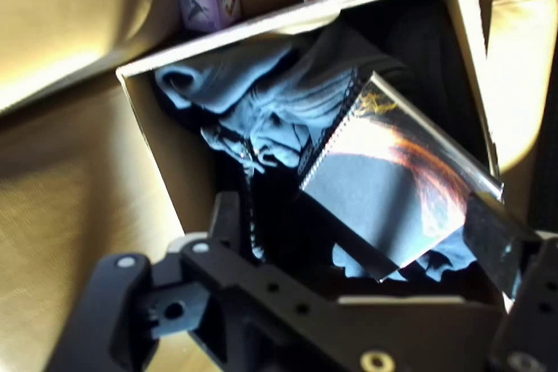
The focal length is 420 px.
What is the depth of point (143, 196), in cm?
45.4
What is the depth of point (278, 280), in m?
0.094
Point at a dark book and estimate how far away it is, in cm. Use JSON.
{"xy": [389, 174], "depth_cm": 40.8}
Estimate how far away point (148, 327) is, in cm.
11.2
